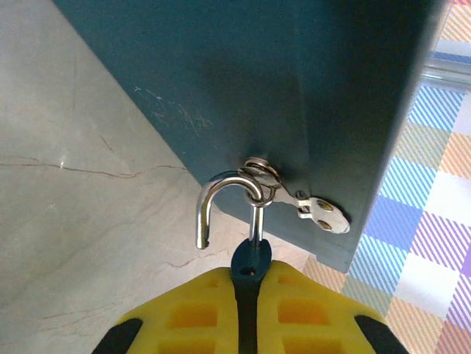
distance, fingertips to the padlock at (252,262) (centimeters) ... 1.1
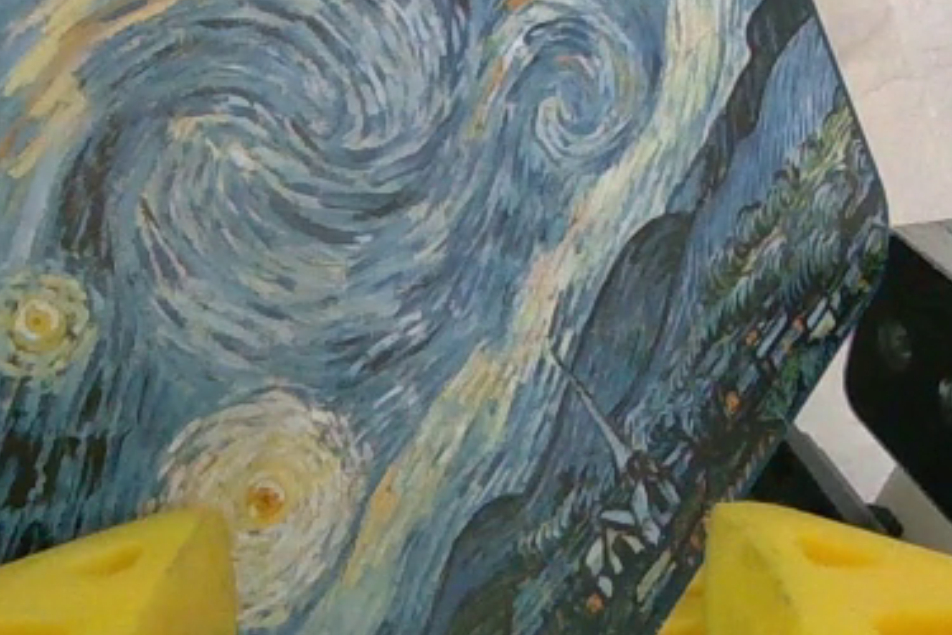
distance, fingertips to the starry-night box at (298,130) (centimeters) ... 4.3
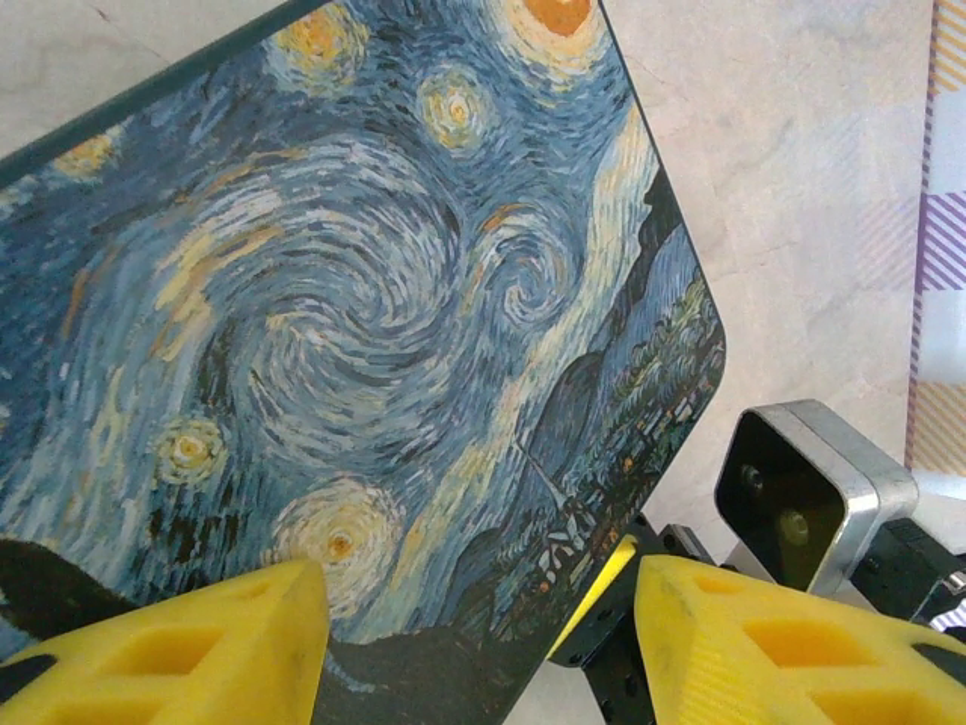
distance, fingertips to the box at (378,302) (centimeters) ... 4.8
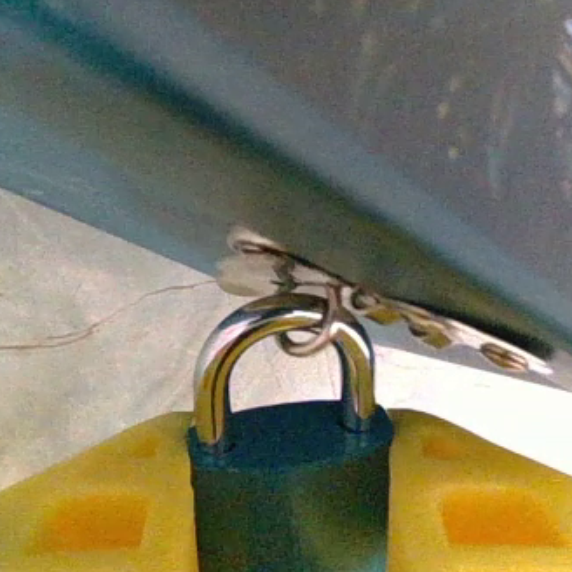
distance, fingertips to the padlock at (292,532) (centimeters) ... 1.5
